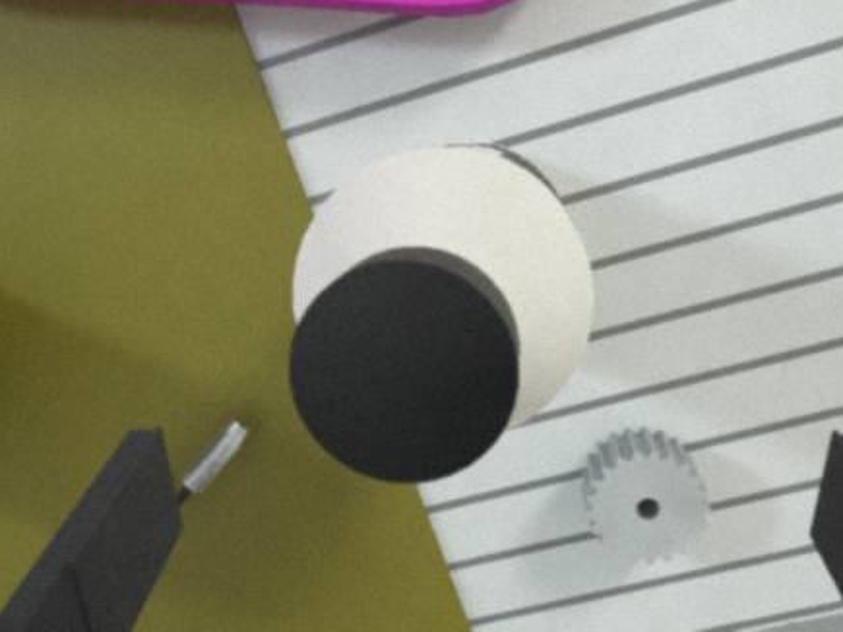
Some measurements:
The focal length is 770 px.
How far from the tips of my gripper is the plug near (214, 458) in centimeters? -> 18.0 centimeters
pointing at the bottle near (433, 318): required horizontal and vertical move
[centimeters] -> left 0.8 centimeters, up 2.1 centimeters
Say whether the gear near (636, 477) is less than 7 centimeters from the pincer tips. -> no
